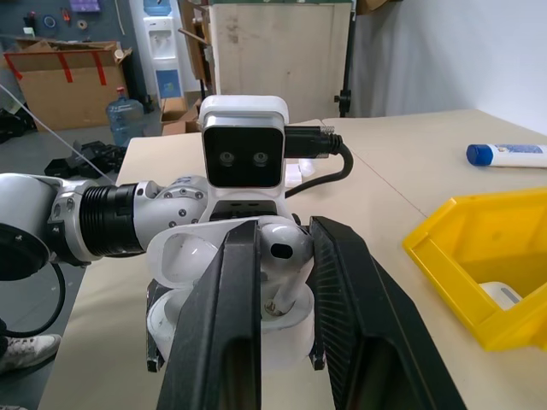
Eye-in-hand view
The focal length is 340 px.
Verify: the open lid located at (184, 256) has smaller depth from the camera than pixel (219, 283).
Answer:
no
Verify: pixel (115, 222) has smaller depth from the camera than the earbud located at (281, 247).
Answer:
no
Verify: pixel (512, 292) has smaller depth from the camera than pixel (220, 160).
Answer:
no
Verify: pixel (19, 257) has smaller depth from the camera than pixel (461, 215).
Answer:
yes
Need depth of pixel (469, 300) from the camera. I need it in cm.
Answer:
approx. 27.1 cm
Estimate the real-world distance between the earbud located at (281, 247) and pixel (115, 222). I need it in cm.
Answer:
approx. 18.6 cm
